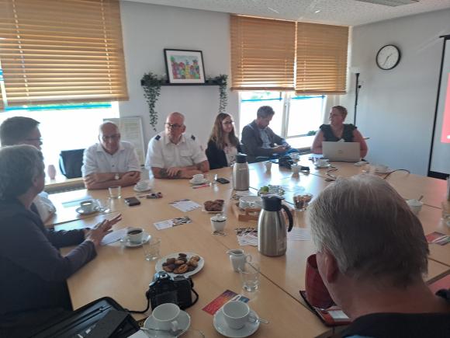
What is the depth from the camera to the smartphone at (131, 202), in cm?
219.1
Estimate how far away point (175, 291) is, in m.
1.081
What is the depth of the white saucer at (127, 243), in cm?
158.6
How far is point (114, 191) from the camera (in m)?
2.291
